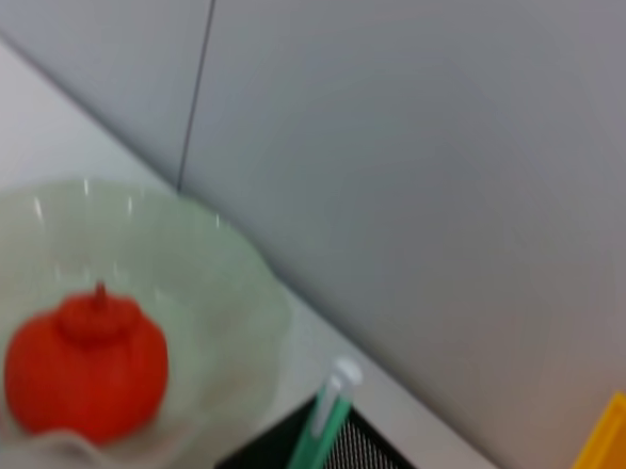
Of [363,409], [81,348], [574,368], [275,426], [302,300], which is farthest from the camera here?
[302,300]

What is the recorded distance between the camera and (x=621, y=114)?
0.326 metres

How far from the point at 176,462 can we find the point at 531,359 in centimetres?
21.9

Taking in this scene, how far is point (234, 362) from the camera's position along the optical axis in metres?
0.402

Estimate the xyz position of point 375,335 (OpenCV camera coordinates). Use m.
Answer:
(0.046, 0.074, 0.477)

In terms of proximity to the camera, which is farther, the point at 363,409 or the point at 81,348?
the point at 363,409

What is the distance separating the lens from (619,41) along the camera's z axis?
0.318m

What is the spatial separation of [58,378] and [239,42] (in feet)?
0.877

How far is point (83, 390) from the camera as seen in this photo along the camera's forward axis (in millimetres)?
334

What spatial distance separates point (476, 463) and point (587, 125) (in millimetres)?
231

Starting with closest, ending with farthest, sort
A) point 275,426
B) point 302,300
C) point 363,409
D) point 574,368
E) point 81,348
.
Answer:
point 275,426 < point 81,348 < point 574,368 < point 363,409 < point 302,300

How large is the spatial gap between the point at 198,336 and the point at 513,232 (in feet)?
0.698

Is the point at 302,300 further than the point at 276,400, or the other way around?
the point at 302,300

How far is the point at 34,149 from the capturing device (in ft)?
1.799

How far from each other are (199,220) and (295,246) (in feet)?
0.271

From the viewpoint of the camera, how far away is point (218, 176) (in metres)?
0.535

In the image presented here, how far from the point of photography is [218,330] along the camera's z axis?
0.429m

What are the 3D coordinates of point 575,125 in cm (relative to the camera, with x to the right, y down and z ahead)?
(13.8, -5.8, 34.3)

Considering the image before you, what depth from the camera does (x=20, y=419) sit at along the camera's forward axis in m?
0.341

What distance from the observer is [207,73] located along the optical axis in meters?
0.505

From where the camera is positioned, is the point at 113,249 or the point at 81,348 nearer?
the point at 81,348

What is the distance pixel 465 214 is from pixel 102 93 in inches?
14.45

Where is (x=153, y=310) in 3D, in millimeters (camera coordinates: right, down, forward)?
(-110, 53, 448)
